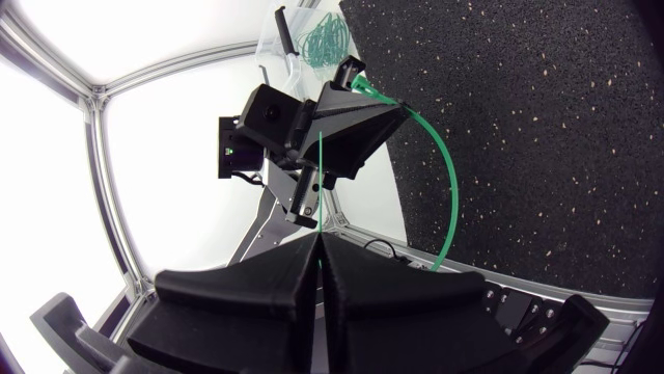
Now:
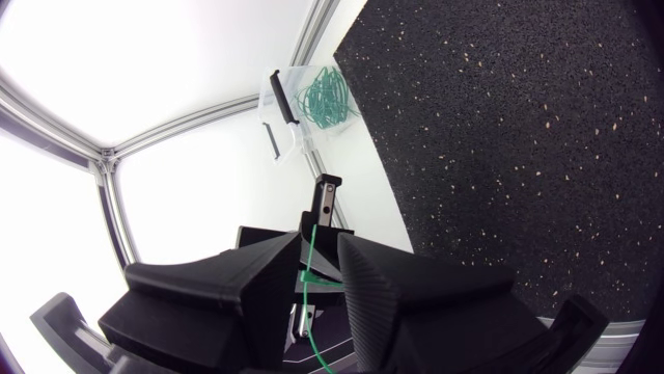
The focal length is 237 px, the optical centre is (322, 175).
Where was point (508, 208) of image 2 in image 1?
[504, 154]
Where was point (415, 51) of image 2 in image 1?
[421, 0]
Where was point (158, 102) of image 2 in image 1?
[157, 38]
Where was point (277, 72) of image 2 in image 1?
[283, 8]
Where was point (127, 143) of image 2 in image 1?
[119, 81]
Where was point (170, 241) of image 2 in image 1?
[151, 182]
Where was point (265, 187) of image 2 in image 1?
hidden
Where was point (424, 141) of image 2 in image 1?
[422, 84]
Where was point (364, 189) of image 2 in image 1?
hidden
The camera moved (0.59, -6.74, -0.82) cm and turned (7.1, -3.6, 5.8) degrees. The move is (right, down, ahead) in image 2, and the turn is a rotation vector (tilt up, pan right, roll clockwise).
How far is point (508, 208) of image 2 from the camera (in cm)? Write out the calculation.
Same point in image 1: (504, 154)
Lens distortion: too large to triangulate
Depth ≈ 24.0 cm
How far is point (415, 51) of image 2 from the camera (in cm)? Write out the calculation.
Same point in image 1: (421, 0)
Lens distortion: too large to triangulate
Depth ≈ 29.8 cm
